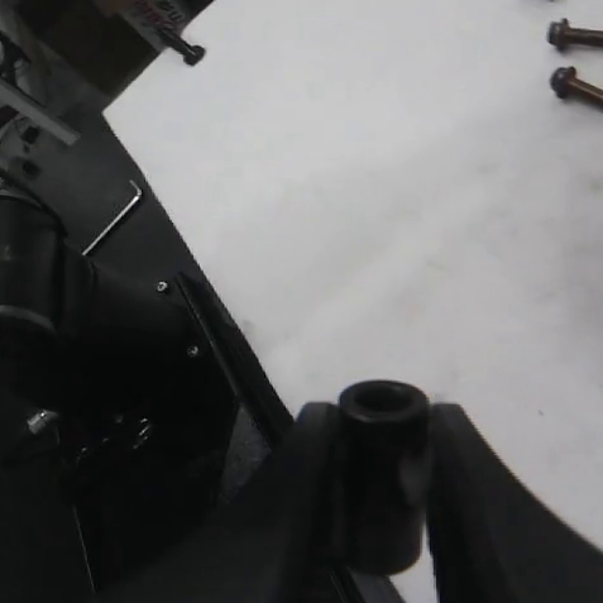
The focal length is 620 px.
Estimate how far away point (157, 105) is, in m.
0.613
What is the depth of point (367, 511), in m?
0.109
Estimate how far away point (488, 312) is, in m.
0.364
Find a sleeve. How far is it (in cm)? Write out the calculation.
Pixel: (383, 486)
Endpoints: (384, 381), (384, 574)
Size in pixels = 574 − 381 = 193 px
Real size ≈ 3.4 cm
Depth = focal length × real size ÷ size in pixels = 620 × 3.4 ÷ 193 = 10.9 cm
